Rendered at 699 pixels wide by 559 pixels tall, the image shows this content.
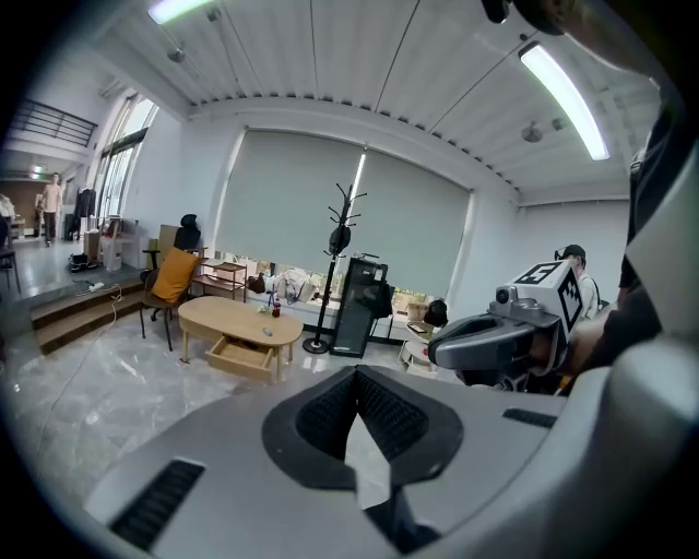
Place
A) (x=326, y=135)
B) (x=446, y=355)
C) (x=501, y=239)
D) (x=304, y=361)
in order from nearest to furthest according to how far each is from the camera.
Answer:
(x=446, y=355), (x=304, y=361), (x=326, y=135), (x=501, y=239)

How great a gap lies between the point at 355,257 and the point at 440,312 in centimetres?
145.7

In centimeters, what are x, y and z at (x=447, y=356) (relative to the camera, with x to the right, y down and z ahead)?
(8.8, 7.0, 13.2)

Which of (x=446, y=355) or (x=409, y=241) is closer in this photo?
(x=446, y=355)

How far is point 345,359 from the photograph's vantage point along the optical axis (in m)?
1.698

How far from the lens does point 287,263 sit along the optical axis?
6.897 feet

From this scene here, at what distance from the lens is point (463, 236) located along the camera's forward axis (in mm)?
2208

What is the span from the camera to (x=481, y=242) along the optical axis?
6.637ft

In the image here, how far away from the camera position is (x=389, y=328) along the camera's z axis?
2.132m

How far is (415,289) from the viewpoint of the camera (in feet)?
7.499

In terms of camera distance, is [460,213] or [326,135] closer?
[326,135]

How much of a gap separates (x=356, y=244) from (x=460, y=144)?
6.543 ft

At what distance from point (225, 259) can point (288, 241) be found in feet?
3.960

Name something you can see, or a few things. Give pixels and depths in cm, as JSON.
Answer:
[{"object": "table", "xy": [235, 320], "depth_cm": 105.1}]

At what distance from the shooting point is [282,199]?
1928 millimetres

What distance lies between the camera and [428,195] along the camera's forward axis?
2.051 m

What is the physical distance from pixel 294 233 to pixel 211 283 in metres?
1.196

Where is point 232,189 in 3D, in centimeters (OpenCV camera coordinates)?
(-166.4, -127.2, 182.4)
